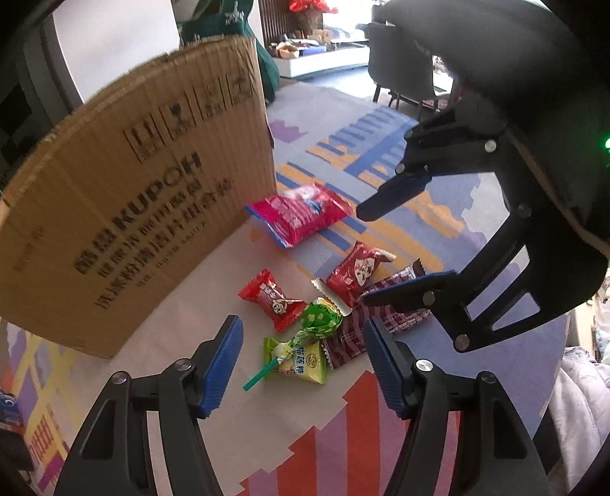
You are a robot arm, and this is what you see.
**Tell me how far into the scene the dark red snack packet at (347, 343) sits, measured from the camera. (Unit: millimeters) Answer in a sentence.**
It's roughly 147 mm from the lens.

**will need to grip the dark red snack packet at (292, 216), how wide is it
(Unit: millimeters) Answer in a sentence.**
It's about 41 mm across.

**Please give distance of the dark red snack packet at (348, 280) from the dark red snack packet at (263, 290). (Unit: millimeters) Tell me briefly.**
Around 58 mm, point to point.

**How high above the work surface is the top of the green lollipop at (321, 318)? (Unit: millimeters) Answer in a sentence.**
Its top is 29 mm up.

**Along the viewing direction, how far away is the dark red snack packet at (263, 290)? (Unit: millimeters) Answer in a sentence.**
It's about 158 mm away.

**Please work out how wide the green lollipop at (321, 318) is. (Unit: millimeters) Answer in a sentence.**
I'd put it at 23 mm.

